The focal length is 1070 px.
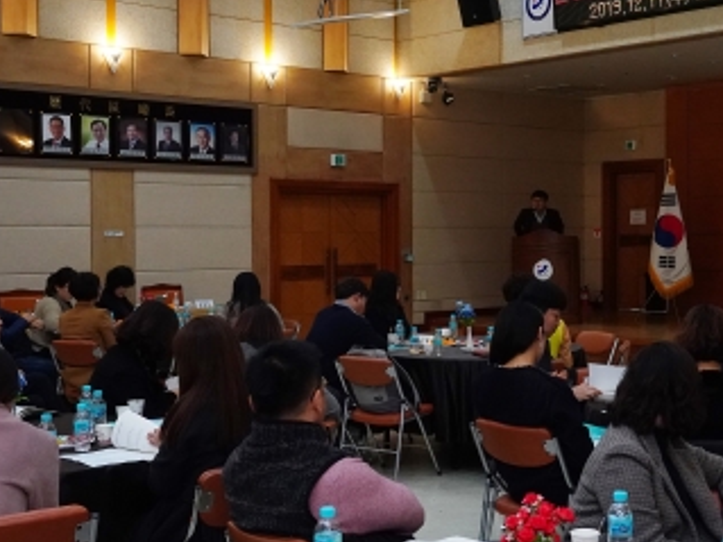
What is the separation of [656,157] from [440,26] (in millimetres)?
3953

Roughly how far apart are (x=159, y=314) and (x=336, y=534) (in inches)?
101

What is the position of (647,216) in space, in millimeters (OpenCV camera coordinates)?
(4128, -786, 15096)

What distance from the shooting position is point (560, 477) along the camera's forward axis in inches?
172

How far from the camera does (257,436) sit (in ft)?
9.96

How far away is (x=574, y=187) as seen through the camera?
15.8 meters

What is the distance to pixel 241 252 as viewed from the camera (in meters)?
12.4

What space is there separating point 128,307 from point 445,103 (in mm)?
5969

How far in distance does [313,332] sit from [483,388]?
3108mm

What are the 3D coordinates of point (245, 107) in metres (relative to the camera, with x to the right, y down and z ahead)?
(-1.30, -1.86, 12.38)

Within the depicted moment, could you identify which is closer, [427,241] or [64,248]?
[64,248]

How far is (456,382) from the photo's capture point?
709cm

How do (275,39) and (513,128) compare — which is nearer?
(275,39)

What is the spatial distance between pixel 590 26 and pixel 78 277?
19.3 ft

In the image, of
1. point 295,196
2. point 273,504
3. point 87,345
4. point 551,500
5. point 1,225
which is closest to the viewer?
point 273,504

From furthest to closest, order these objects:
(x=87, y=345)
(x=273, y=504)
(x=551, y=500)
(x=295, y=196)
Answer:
(x=295, y=196) > (x=87, y=345) > (x=551, y=500) > (x=273, y=504)

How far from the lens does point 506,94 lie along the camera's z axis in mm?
14798

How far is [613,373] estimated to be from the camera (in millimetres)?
5692

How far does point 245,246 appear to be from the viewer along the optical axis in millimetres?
12445

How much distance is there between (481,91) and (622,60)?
2806 mm

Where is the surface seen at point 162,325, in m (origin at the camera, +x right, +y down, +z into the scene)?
(-0.91, 0.25, 5.08)

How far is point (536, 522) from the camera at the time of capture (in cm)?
225

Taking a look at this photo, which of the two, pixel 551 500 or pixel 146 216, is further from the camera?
pixel 146 216
